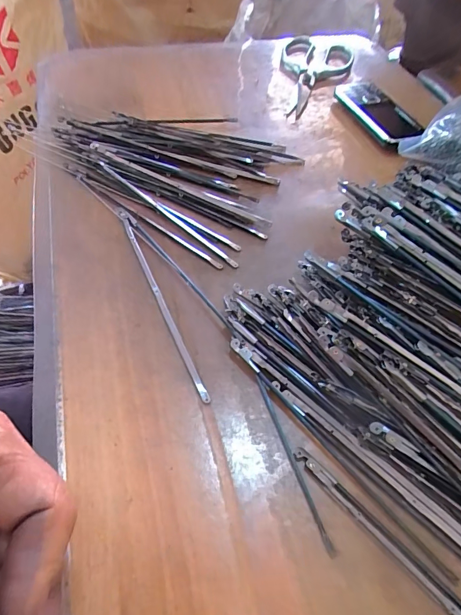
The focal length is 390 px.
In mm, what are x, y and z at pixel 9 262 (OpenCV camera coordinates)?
(-527, -107, 920)

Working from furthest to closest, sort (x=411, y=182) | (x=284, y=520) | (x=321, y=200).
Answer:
(x=321, y=200)
(x=411, y=182)
(x=284, y=520)

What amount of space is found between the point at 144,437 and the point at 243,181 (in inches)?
10.02

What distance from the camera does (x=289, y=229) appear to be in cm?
33.6

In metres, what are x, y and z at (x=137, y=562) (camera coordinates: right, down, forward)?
(-0.047, 0.127, 0.193)

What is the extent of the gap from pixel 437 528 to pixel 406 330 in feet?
0.354

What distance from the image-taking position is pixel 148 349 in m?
0.264

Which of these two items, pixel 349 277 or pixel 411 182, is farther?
pixel 411 182

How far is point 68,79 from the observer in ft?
1.558

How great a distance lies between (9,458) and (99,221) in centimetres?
23.5

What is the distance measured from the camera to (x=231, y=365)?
0.261 meters

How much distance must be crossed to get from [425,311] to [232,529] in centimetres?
16.7

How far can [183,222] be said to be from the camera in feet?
1.084

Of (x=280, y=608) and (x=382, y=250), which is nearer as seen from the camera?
(x=280, y=608)

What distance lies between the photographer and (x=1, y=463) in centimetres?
13.5

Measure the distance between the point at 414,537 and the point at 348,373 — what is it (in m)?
0.090

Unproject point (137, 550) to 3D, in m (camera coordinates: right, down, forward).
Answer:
(-0.047, 0.123, 0.197)

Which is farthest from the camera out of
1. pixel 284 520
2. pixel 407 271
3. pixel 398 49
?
pixel 398 49

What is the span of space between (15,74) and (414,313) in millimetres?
812

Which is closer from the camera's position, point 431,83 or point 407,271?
point 407,271

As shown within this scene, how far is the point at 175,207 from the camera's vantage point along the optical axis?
343mm

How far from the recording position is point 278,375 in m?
0.248

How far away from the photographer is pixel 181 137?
395 millimetres
